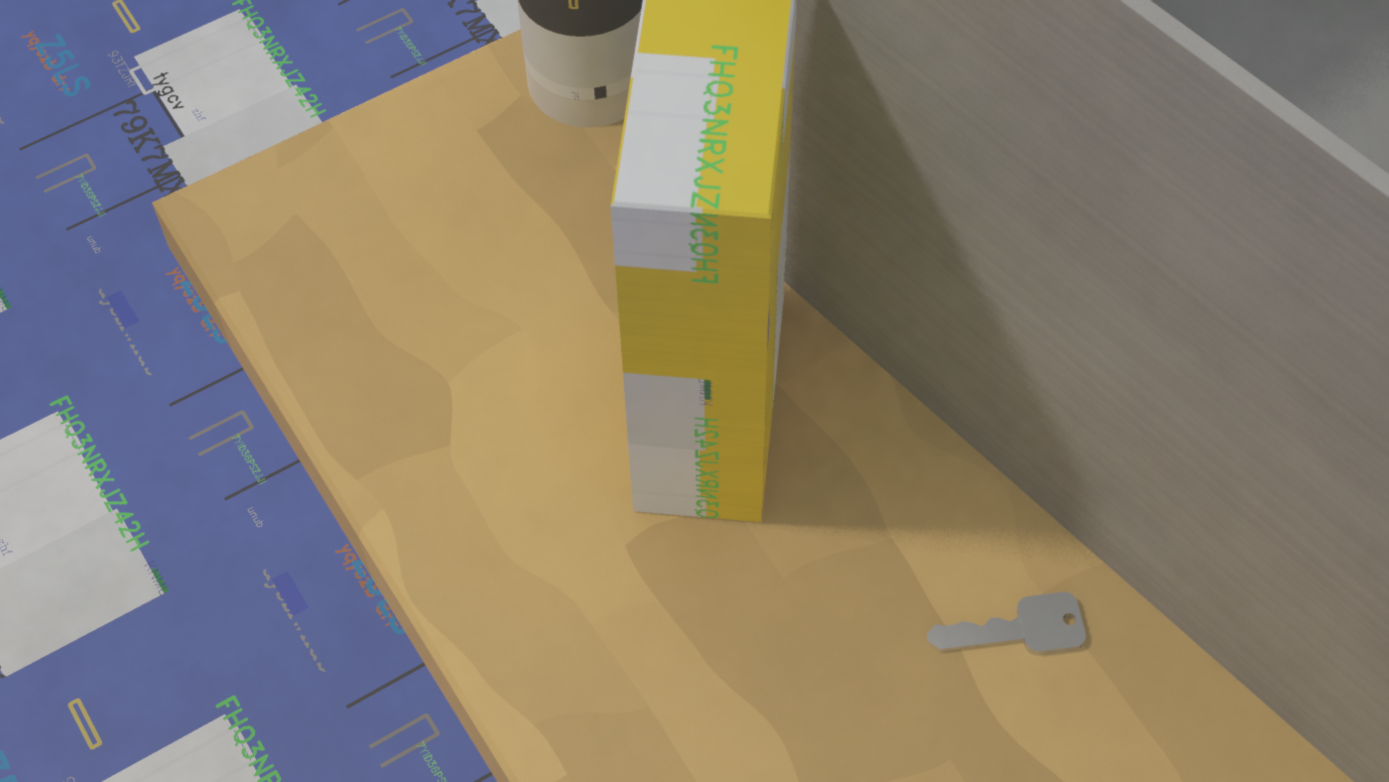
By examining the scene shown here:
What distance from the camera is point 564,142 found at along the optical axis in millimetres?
745

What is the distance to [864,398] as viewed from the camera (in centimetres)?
68.7

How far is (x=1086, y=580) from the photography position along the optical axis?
2.138 feet

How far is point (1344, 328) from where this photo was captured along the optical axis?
493mm

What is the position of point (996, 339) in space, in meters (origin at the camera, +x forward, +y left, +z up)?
(0.623, -0.088, 0.015)

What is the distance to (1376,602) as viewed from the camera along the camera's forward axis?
0.55 m

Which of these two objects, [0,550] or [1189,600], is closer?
[1189,600]

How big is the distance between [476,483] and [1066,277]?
205mm

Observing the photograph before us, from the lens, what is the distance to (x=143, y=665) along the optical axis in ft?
4.50

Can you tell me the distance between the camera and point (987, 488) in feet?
2.19

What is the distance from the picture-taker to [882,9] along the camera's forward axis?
0.56 m

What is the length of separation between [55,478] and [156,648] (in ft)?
0.50

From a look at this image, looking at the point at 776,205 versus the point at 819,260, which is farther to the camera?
the point at 819,260

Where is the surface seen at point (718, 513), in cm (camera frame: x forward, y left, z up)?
(66.1, -0.8, -3.8)

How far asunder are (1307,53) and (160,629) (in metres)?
0.89

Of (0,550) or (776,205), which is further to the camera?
(0,550)

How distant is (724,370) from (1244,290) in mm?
147
